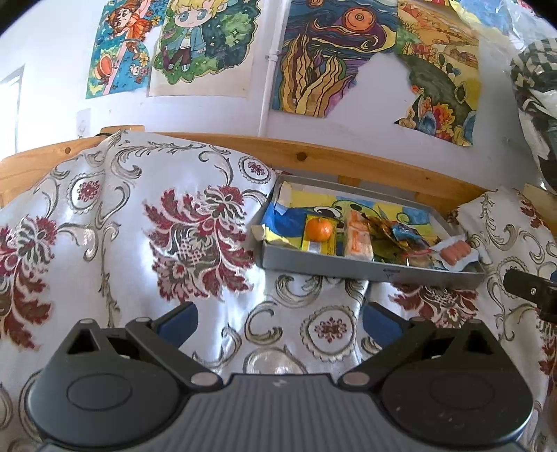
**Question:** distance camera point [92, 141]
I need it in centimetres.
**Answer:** 40.1

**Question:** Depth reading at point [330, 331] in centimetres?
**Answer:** 26.2

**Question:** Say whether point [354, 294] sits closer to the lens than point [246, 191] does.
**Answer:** yes

